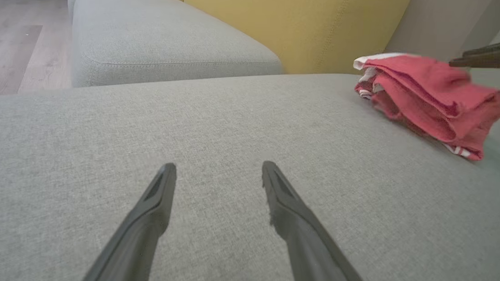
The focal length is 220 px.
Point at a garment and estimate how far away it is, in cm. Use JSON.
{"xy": [422, 94], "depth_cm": 26.0}
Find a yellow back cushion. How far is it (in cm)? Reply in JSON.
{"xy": [290, 17], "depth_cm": 67.4}
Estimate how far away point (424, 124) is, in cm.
26.9
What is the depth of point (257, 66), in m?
0.614
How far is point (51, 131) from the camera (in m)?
0.192
